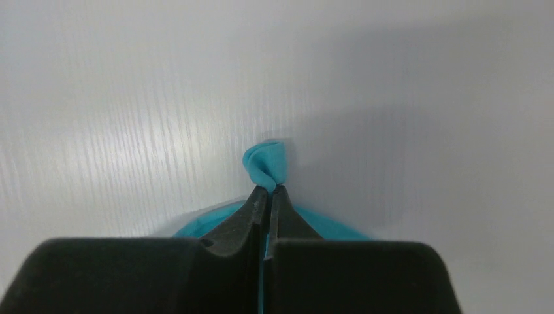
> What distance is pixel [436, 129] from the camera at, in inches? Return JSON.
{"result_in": 6.2}
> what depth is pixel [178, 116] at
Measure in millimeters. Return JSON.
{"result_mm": 148}
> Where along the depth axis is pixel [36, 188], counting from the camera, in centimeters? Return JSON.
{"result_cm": 14.9}
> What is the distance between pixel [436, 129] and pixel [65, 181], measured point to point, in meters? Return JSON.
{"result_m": 0.204}
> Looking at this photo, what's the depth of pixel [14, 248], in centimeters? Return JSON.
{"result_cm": 15.3}
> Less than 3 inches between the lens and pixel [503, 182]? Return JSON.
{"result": false}
